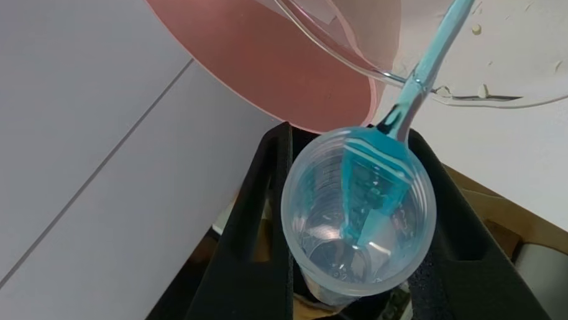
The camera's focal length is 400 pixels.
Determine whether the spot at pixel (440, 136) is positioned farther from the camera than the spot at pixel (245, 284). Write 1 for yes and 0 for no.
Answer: 1
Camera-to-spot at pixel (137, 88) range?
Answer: 0.360m
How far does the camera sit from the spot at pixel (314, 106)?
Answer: 0.248m
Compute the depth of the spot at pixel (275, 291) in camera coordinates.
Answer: 0.073m
